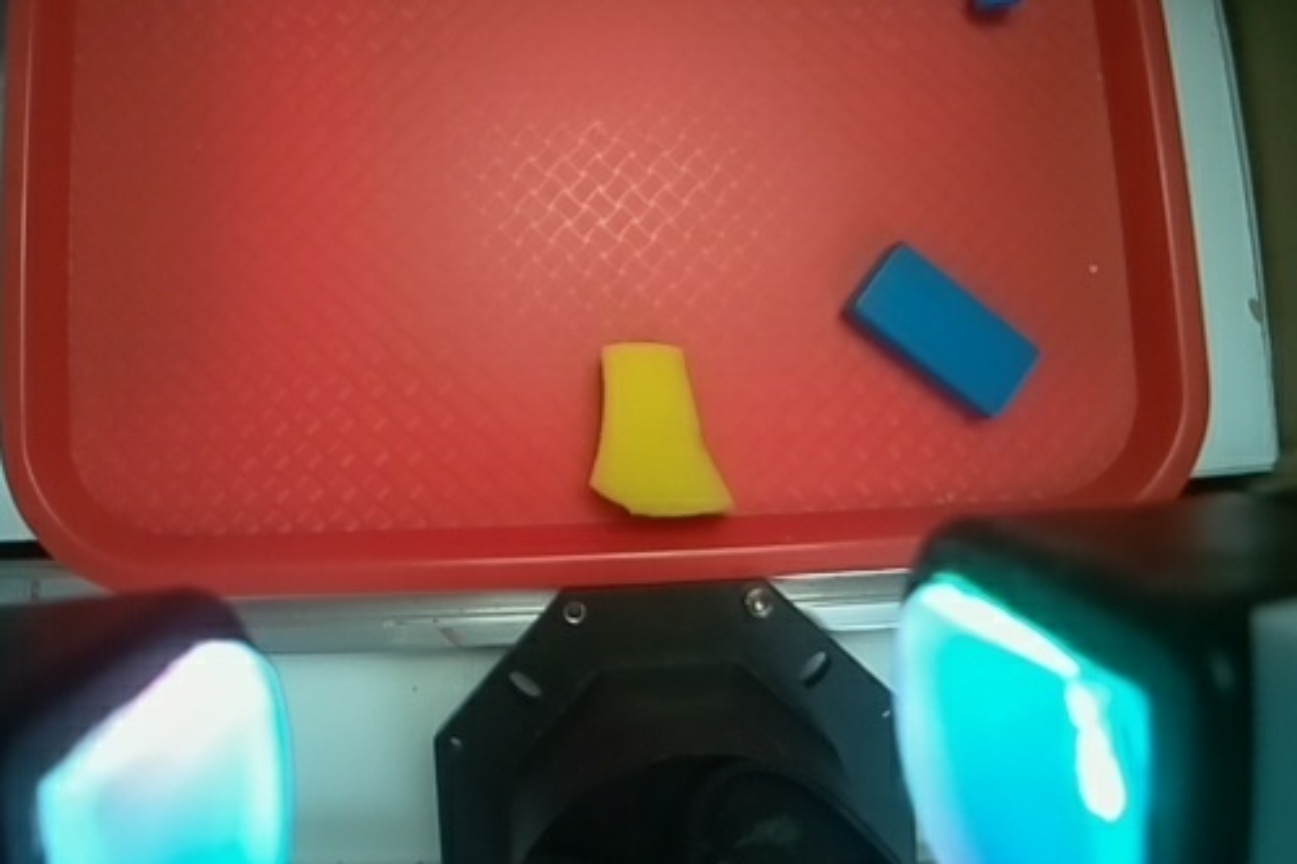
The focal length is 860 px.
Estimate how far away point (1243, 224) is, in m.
0.329
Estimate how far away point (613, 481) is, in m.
0.294
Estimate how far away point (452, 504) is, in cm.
30.3
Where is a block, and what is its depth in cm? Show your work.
Position in the image: (942, 328)
Opposite edges: (870, 275), (1021, 389)
Span in the image = sqrt((1021 - 870)^2 + (389 - 275)^2) = 189 px
Physical span: about 6.8 cm
Distance = focal length * physical span / span in the image = 860 * 6.8 / 189 = 30.9 cm
